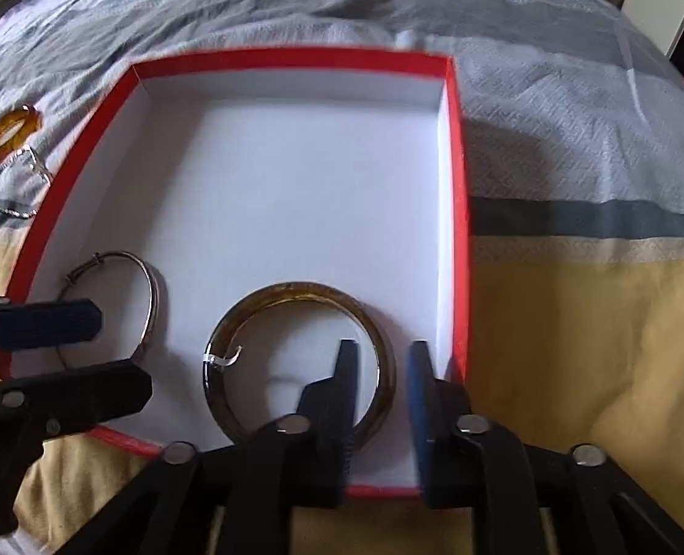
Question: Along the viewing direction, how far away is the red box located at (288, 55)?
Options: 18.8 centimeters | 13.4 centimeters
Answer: 18.8 centimeters

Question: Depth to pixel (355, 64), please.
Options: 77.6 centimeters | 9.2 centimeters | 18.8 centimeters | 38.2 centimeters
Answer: 18.8 centimeters

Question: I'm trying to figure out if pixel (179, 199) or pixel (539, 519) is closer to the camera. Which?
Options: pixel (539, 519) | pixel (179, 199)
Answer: pixel (539, 519)

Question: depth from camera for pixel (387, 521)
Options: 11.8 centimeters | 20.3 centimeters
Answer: 11.8 centimeters

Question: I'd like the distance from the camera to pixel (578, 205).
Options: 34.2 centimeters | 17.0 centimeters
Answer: 17.0 centimeters

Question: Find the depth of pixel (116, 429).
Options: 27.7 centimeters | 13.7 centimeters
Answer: 13.7 centimeters

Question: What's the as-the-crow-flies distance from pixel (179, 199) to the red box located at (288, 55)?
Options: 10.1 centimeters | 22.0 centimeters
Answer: 10.1 centimeters

